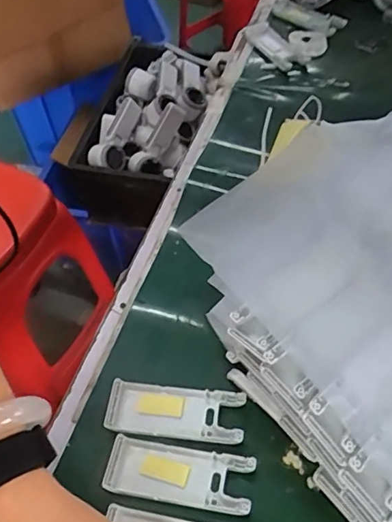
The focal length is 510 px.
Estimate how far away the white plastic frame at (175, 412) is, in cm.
39.6
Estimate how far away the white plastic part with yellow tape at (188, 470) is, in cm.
36.7
